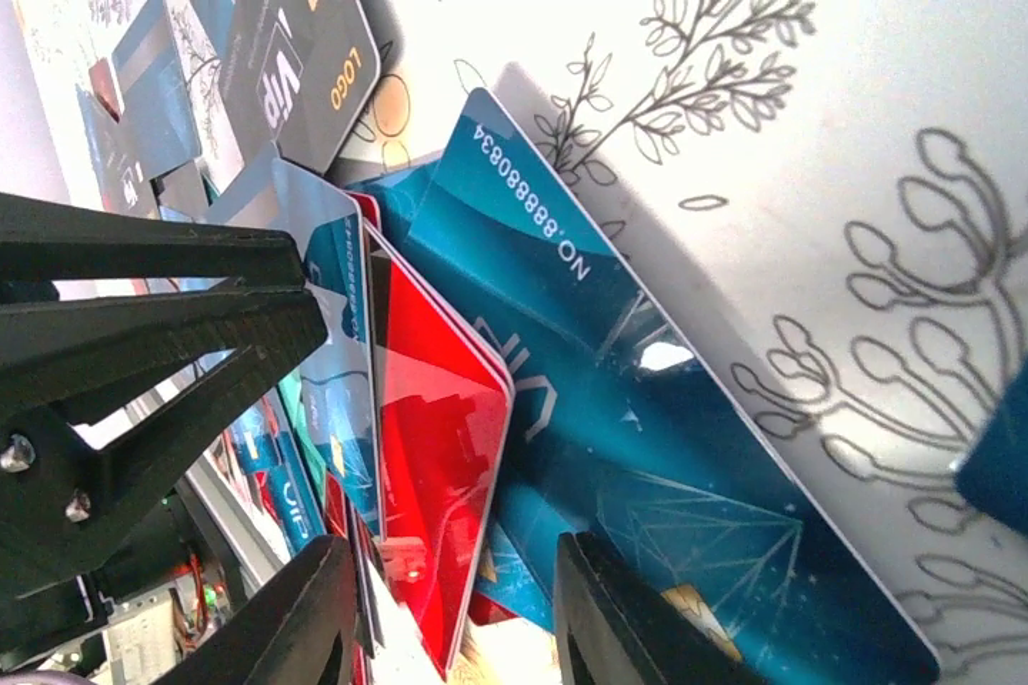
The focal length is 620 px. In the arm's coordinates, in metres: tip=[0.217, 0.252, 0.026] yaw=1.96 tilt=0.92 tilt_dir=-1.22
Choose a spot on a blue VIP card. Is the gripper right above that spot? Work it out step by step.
Blue VIP card: pixel (638, 464)
Where the gripper would land: (525, 531)
Error right in the picture ≈ 0.019 m
Error up in the picture ≈ 0.022 m
Picture right, in the arm's axes = (cos(yaw), sin(yaw)) = (cos(1.96), sin(1.96)) = (-0.379, 0.925)
Picture up, in the arm's axes = (-sin(yaw), cos(yaw)) = (-0.925, -0.379)
Move = error right · picture right + error up · picture up = 0.019 · (-0.379, 0.925) + 0.022 · (-0.925, -0.379) = (-0.028, 0.009) m
New position = tip + move = (0.217, 0.252) + (-0.028, 0.009) = (0.189, 0.261) m
Distance to move = √((-0.028)² + 0.009²) = 0.029 m
Lined up (within 0.02 m)? 0.029 ≥ 0.02, so no
